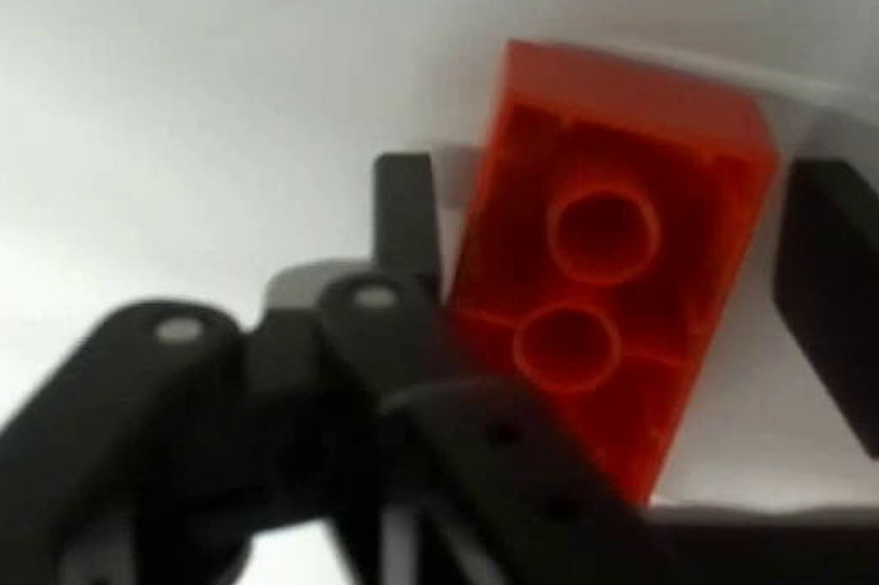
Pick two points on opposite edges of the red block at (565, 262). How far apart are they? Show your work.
Actual size ≈ 3.2 cm
Edge pixels: (464, 234), (722, 305)
Size in pixels = √((722 − 464)² + (305 − 234)²) = 268 px
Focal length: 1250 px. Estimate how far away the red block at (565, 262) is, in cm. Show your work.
Depth = focal length × actual size ÷ size in pixels = 1250 × 3.2 ÷ 268 = 14.9 cm
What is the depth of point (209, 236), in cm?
18.1
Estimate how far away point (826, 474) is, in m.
0.187
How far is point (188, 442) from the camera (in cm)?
10.7
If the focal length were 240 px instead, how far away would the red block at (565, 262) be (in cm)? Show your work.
Depth = focal length × actual size ÷ size in pixels = 240 × 3.2 ÷ 268 = 2.9 cm
